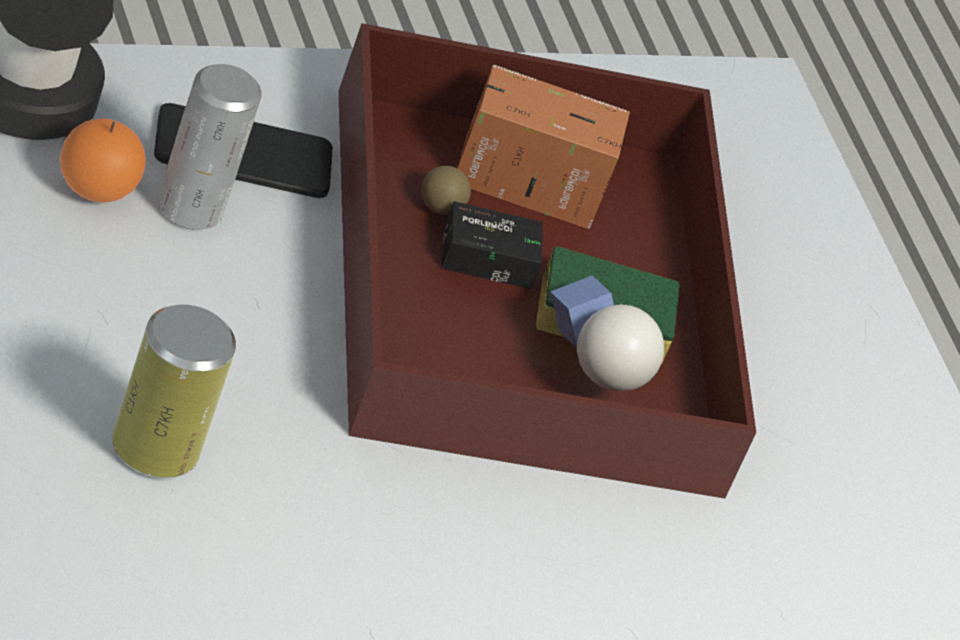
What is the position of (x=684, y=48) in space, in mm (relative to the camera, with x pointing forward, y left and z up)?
(4717, -249, 330)

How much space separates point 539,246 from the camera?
3.09 m

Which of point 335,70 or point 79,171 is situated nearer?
point 79,171

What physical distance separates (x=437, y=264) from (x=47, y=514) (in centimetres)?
45.2

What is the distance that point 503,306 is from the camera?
10.089 feet

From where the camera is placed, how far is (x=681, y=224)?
3210 millimetres

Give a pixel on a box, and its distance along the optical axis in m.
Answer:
[492, 245], 3.077 m

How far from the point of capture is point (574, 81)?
3.21 metres

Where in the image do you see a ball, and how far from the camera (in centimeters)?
[444, 189], 310.6 centimeters

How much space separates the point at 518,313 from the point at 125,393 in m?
0.39

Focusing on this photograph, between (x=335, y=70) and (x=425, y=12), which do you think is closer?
(x=335, y=70)

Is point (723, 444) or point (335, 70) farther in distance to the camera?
point (335, 70)

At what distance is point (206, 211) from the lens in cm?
302.5

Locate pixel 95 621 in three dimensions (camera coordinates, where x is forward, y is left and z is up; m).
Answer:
(2.722, 0.270, -0.211)

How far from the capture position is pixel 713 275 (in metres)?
3.10

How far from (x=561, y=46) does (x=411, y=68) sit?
1.47 metres

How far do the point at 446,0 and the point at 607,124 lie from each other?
60.29 inches

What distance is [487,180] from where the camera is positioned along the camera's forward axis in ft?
10.36

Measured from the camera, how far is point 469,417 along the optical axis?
2.92m
